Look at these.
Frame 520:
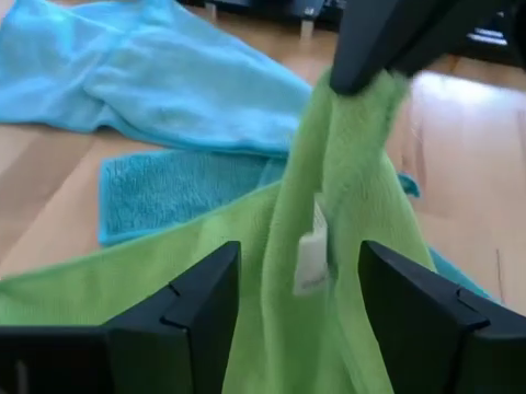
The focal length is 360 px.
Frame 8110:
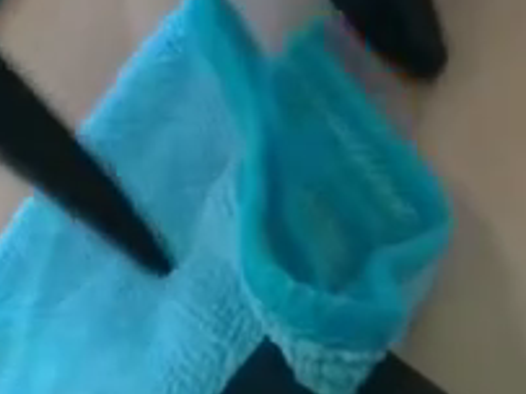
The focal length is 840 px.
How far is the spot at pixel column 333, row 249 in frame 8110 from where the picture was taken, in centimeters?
12.9 cm
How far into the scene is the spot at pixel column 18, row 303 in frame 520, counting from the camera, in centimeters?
19.9 cm
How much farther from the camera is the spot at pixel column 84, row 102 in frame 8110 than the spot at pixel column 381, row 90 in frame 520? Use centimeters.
10.6 cm
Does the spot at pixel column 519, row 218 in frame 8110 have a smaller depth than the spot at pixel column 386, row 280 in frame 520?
nope
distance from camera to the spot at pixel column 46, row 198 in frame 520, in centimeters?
25.2 cm
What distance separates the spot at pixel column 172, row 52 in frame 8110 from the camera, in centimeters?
17.4 cm
